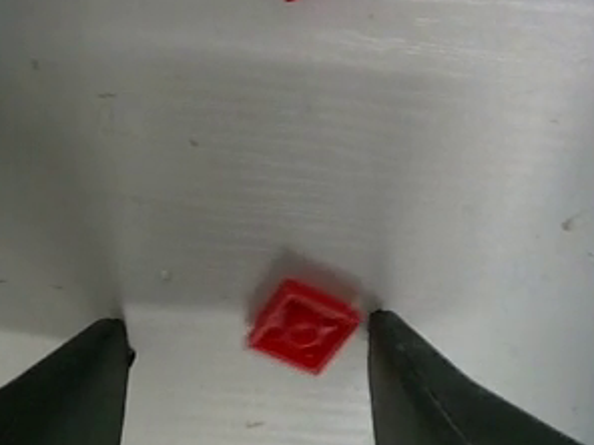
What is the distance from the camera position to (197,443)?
6.62 inches

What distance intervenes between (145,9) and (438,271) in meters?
0.07

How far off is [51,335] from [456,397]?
3.32 inches

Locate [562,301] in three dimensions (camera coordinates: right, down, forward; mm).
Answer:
(51, 15, 152)

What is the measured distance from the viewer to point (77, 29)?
0.390 ft

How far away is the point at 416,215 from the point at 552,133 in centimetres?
2.6

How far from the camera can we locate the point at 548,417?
169 millimetres

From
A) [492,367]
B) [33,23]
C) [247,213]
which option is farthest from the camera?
[492,367]

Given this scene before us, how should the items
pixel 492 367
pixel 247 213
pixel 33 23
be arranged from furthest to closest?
1. pixel 492 367
2. pixel 247 213
3. pixel 33 23

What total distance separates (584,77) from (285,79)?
0.157ft

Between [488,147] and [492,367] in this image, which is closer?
[488,147]

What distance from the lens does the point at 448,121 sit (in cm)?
13.1

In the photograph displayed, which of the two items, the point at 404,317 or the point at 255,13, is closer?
the point at 255,13

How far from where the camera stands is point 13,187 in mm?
133

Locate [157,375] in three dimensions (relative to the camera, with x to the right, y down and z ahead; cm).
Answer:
(-2.8, 3.1, 15.7)

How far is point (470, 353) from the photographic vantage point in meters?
0.16

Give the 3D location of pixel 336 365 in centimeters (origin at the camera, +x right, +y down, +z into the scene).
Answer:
(0.8, 2.9, 15.8)

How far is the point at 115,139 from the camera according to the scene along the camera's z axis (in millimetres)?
129

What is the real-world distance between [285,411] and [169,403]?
0.079 feet

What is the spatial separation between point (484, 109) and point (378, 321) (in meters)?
0.04

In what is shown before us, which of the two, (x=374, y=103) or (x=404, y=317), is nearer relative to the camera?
(x=374, y=103)

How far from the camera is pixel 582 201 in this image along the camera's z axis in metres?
0.14

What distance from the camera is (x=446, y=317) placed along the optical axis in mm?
153
